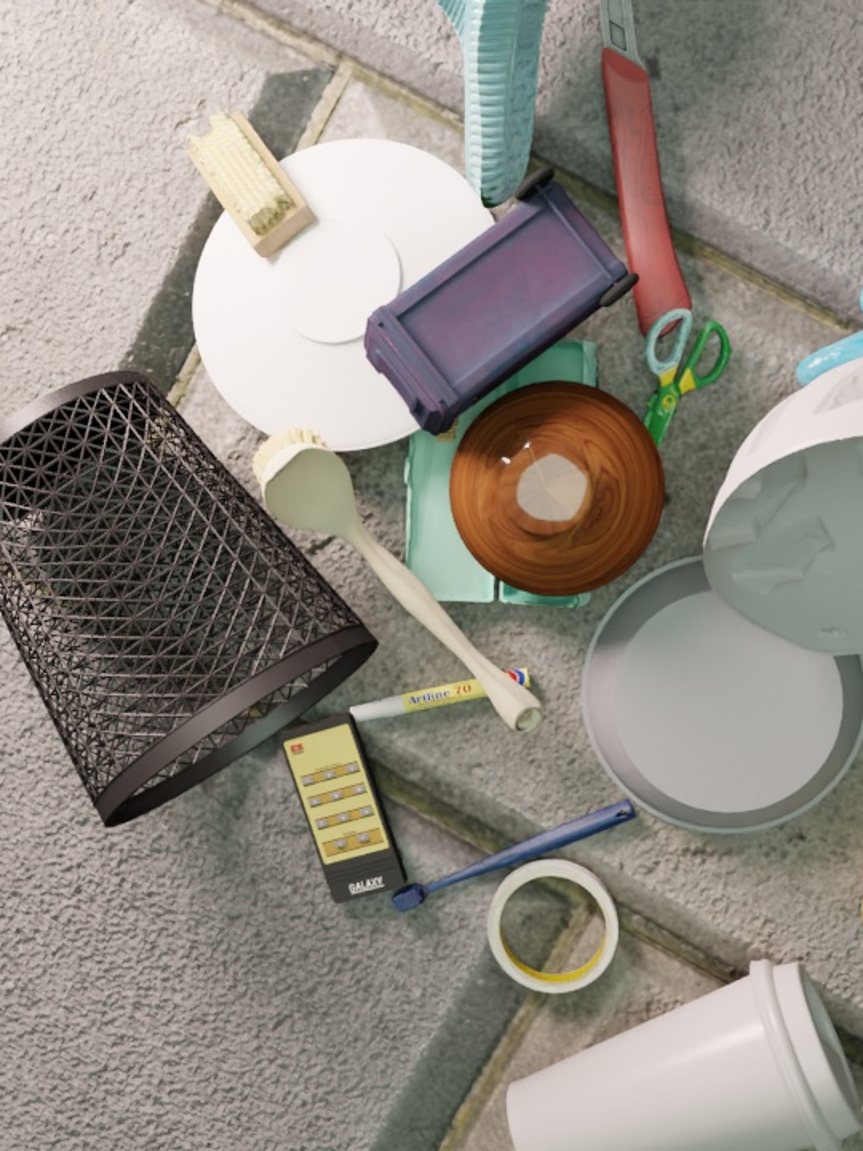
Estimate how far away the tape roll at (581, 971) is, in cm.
106.1
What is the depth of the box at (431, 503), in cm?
103.5
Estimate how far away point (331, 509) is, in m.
0.979
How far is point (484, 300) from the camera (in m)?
0.909
